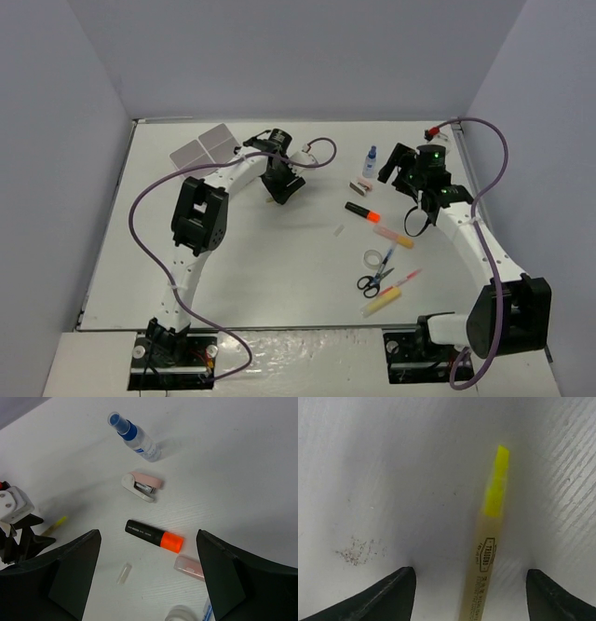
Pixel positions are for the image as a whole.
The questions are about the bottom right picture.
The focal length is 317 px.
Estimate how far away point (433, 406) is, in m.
0.11
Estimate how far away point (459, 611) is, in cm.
16.0
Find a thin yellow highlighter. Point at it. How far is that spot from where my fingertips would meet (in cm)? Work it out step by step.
Where the fingertips would meet: pixel (470, 575), depth ≈ 14.9 cm
Thin yellow highlighter: pixel (482, 542), depth ≈ 13.9 cm
Ahead = object depth − fingertip depth = 13.9 − 14.9 = -1.0 cm
Right of the fingertips ≈ 0.6 cm
Down from the fingertips ≈ -1.5 cm
Straight-line distance = √(ahead² + right² + down²) = √((-1.0)² + 0.6² + (-1.5)²) = 1.9 cm
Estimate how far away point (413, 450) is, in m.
0.12
